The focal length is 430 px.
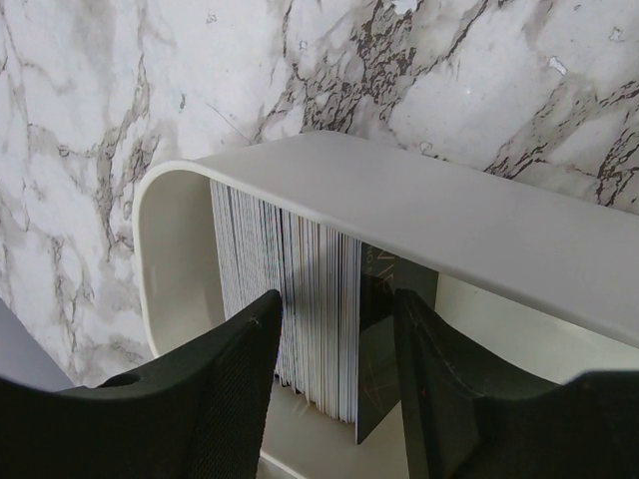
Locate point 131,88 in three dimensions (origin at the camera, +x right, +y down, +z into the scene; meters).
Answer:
(-0.103, -0.083, 0.248)

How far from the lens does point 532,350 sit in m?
0.165

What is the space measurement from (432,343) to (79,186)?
0.974ft

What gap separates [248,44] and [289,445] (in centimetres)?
16.6

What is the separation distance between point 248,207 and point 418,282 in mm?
69

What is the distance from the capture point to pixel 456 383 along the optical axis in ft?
0.219

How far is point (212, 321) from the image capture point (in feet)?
0.578

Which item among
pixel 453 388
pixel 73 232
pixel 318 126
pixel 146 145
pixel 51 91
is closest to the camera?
pixel 453 388

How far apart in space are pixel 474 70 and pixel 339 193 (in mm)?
69

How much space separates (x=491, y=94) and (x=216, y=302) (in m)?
0.130

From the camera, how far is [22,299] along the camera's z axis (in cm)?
44.3

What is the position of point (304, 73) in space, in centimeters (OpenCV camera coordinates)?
(-0.6, -7.0, 18.4)

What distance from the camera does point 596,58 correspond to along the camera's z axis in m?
0.125

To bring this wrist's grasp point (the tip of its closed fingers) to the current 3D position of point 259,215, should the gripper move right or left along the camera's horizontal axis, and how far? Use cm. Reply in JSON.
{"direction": "left", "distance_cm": 2.6}

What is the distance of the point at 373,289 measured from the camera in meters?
0.138

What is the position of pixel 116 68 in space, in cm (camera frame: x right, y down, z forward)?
(-11.1, -9.4, 24.9)

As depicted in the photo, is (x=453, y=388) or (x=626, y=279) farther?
(x=626, y=279)

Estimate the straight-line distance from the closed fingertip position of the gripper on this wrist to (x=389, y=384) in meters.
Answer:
0.044

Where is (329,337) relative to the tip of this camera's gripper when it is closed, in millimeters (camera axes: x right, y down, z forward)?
(-3, 13, -3)

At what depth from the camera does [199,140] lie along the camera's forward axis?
23.2cm

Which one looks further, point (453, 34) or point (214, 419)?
point (453, 34)

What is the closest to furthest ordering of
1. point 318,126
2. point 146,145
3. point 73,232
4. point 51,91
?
point 318,126, point 146,145, point 51,91, point 73,232

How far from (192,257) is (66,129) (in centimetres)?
19.3

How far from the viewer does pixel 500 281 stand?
0.297ft

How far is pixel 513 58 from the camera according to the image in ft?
0.454

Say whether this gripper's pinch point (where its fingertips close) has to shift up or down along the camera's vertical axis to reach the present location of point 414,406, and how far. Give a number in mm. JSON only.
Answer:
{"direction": "down", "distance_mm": 19}
